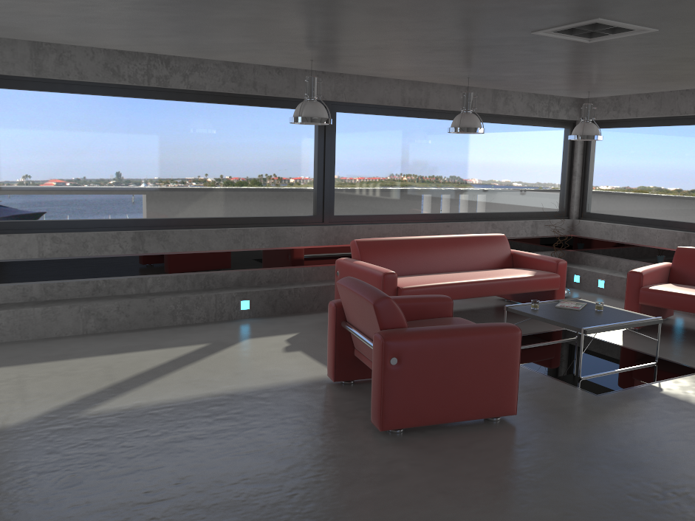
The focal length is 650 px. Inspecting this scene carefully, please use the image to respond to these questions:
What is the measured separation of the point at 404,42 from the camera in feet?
16.0

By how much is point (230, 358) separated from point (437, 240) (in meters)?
3.12

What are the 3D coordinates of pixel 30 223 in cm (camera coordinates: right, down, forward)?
(-311, -37, 647)

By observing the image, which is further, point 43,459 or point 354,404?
point 354,404

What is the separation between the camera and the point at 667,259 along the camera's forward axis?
8629 mm

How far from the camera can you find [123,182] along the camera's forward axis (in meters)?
6.89

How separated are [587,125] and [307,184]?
3357 mm

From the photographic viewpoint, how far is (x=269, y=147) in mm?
7609

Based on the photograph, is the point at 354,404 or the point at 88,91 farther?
the point at 88,91

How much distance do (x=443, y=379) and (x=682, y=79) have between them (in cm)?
424

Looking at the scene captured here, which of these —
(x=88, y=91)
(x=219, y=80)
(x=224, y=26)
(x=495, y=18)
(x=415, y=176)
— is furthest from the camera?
(x=415, y=176)

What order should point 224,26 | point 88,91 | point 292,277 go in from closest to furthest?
point 224,26
point 88,91
point 292,277

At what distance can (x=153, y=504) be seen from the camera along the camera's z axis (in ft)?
11.0

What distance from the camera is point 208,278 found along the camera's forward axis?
7324mm

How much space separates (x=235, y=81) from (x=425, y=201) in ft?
9.91

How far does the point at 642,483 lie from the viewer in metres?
3.67

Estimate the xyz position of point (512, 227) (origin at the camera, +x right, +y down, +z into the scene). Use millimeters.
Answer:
(2388, -475, 9409)

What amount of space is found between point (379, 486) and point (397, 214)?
5.32m

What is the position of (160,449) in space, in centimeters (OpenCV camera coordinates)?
(-112, 114, 398)

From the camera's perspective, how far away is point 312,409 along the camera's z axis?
4.66 m

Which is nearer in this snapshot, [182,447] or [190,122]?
[182,447]

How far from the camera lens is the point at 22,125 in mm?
6360

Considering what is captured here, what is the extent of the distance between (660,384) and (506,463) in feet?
7.22
